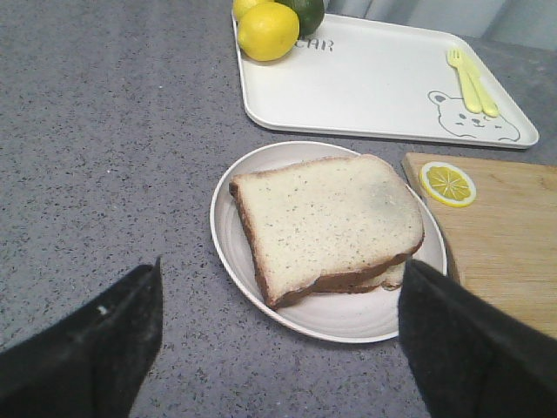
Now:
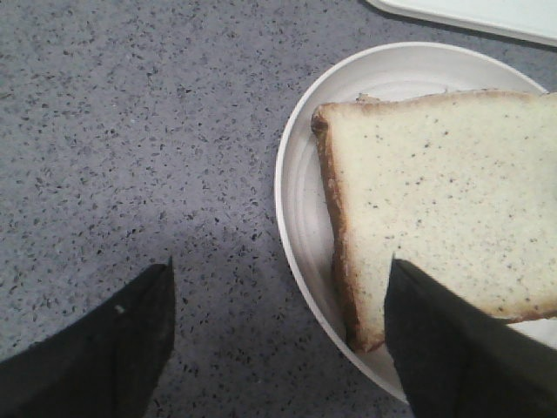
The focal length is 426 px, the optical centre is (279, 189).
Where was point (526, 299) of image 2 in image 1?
[363, 260]
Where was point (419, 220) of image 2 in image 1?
[297, 229]
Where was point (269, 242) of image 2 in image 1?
[212, 267]
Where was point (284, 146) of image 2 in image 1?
[213, 205]
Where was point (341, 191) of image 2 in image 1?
[250, 219]
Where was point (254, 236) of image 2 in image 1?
[202, 265]
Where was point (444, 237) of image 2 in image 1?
[312, 236]
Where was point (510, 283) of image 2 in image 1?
[352, 254]
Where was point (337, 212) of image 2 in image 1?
[249, 231]
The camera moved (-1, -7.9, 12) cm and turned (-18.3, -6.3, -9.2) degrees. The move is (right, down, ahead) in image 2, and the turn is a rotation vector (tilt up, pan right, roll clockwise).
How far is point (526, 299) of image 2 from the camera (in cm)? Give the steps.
In image 1: (363, 260)
Lens distortion: small
Corrected for the turn = (363, 260) rotated by (18.3, 6.3, 9.2) degrees = (411, 140)
Shift in y = 140 − 299 = -159 px
Pixels from centre = 140 − 189 = -49 px
Depth = (focal length × move down − pixels from centre × move ahead) ÷ shift = (426 × (-7.9) − (-49) × 12) ÷ (-159) = (-3365.4 − (-588)) ÷ (-159) = -2777.4 ÷ (-159) = 17.5 cm
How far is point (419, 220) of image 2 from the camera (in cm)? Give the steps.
In image 1: (297, 229)
Lens distortion: small
Corrected for the turn = (297, 229) rotated by (18.3, 6.3, 9.2) degrees = (350, 98)
Shift in y = 98 − 220 = -122 px
Pixels from centre = 98 − 189 = -91 px
Depth = (focal length × move down − pixels from centre × move ahead) ÷ shift = (426 × (-7.9) − (-91) × 12) ÷ (-122) = (-3365.4 − (-1092)) ÷ (-122) = -2273.4 ÷ (-122) = 18.6 cm
